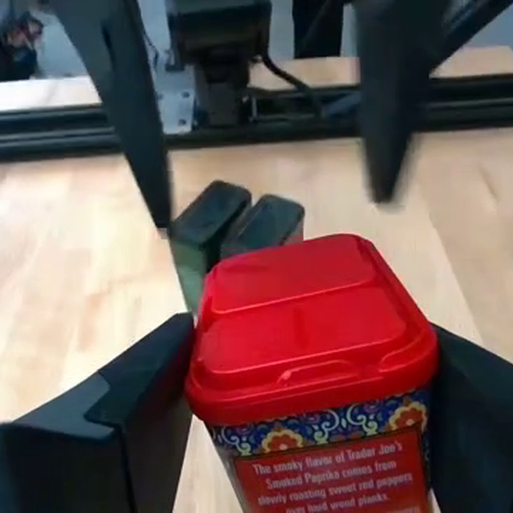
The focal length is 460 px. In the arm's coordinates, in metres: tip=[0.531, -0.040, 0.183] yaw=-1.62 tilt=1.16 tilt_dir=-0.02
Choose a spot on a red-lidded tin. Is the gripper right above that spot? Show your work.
Red-lidded tin: pixel (311, 378)
Going straight down, the gripper lands at: (293, 341)
Error right in the picture ≈ 0.001 m
Error up in the picture ≈ -0.023 m
Picture right, in the arm's axes = (cos(yaw), sin(yaw)) = (cos(-1.62), sin(-1.62)) = (-0.049, -0.999)
Picture up, in the arm's axes = (-sin(yaw), cos(yaw)) = (0.999, -0.049)
Move = error right × picture right + error up × picture up = 0.001 × (-0.049, -0.999) + (-0.023) × (0.999, -0.049) = (-0.023, 0.000) m
Target = tip + move = (0.531, -0.040) + (-0.023, 0.000) = (0.508, -0.040) m
Distance to move = √((-0.023)² + 0.000²) = 0.023 m
Lined up (within 0.02 m)? 0.023 ≥ 0.02, so no
